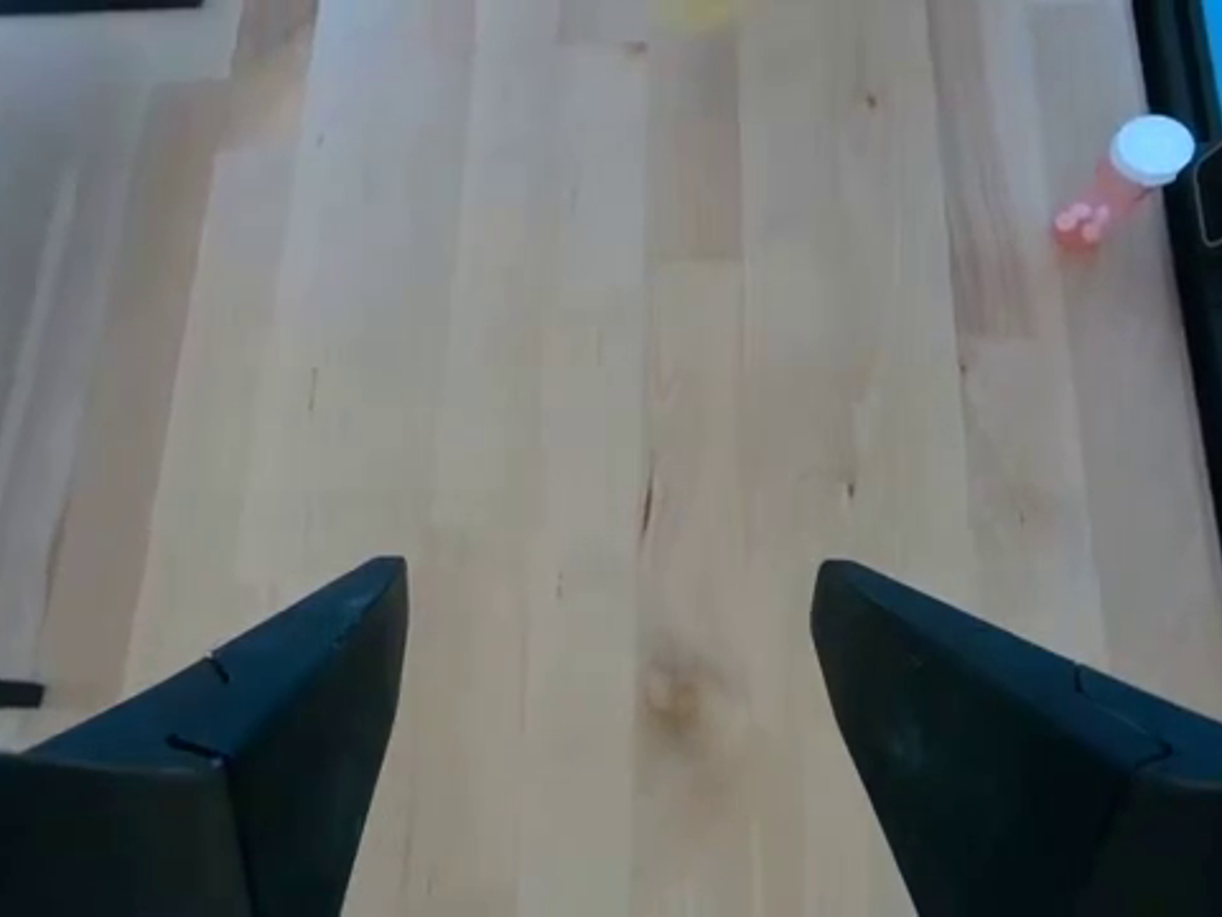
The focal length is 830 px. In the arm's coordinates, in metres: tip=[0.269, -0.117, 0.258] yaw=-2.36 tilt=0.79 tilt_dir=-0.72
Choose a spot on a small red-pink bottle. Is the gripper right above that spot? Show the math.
Small red-pink bottle: pixel (1149, 154)
Where the gripper would land: (601, 779)
Gap right in the picture ~ 0.223 m
Gap up in the picture ~ 0.221 m
Picture right, in the arm's axes = (cos(yaw), sin(yaw)) = (cos(-2.36), sin(-2.36)) = (-0.710, -0.704)
Picture up, in the arm's axes = (-sin(yaw), cos(yaw)) = (0.704, -0.710)
Move = gap right * picture right + gap up * picture up = 0.223 * (-0.710, -0.704) + 0.221 * (0.704, -0.710) = (-0.003, -0.314) m
Goal = tip + move = (0.269, -0.117) + (-0.003, -0.314) = (0.266, -0.431) m
Length of the move = sqrt((-0.003)**2 + (-0.314)**2) = 0.314 m
Lined up (within 0.02 m)? 0.314 >= 0.02, so no
